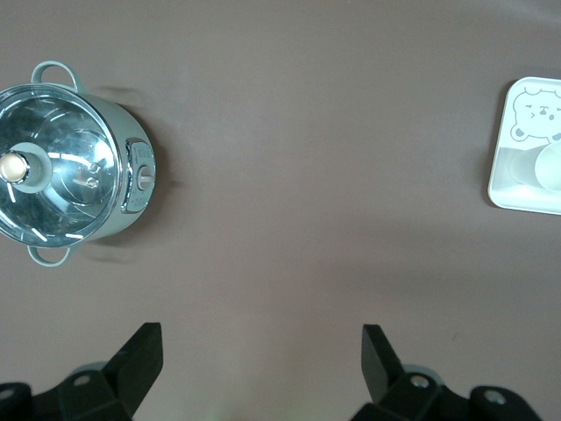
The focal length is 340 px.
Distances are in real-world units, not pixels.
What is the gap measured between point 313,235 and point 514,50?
46.1 cm

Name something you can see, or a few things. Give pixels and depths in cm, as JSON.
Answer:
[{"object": "tray", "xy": [517, 198], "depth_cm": 58.6}]

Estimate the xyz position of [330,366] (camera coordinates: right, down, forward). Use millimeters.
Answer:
(92, 293, 654)

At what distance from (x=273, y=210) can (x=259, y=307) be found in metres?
0.187

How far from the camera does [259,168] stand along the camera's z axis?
615 mm

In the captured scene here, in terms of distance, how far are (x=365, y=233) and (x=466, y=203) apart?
0.607 ft

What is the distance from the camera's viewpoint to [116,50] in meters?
0.603

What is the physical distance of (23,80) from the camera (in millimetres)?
618

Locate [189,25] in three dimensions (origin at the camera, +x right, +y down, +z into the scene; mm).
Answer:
(-164, -330, 591)

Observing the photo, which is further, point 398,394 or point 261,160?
point 261,160

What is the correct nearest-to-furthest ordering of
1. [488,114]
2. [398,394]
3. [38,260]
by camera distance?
[398,394] < [38,260] < [488,114]

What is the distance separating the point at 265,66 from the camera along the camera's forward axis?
0.592 metres

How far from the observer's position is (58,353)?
0.684 metres

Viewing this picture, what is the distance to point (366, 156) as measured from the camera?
60.1 centimetres

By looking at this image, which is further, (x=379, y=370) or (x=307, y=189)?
(x=307, y=189)

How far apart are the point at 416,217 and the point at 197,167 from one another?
0.407 m

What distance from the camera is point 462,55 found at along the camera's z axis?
57.2 cm

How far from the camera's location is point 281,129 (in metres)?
0.604
